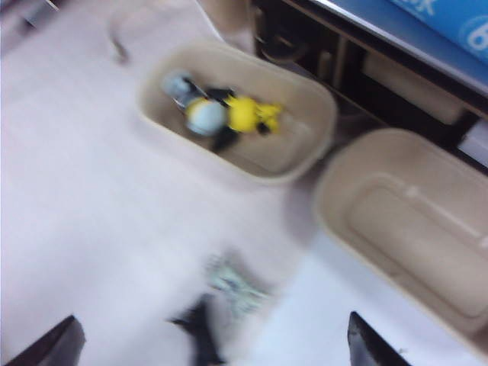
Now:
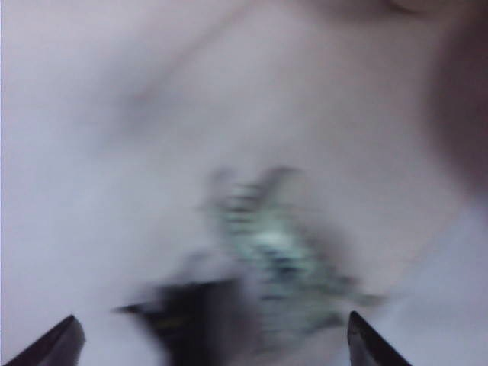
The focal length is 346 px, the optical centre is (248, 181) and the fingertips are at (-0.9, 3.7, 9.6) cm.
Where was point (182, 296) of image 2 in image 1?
[197, 311]
